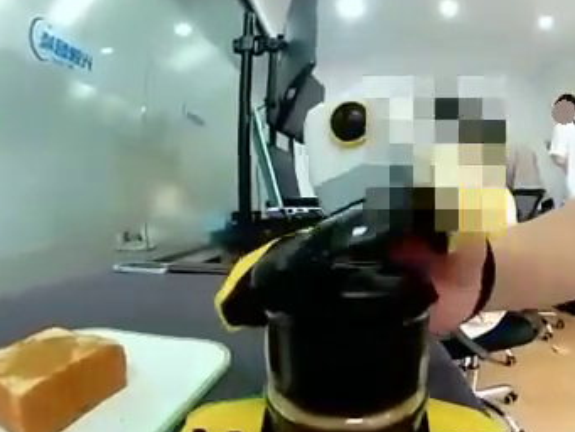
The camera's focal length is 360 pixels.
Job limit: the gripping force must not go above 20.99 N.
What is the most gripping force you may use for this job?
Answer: The most gripping force allowed is 20.99 N.
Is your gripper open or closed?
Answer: Can't tell from this view
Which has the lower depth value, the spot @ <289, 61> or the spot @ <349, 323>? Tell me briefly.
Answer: I'd say the spot @ <349, 323>.
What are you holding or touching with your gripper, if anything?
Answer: It isn't clear from this view whether the gripper is holding or touching anything.
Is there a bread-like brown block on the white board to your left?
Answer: Yes, a bread-like brown block is resting on the white board.
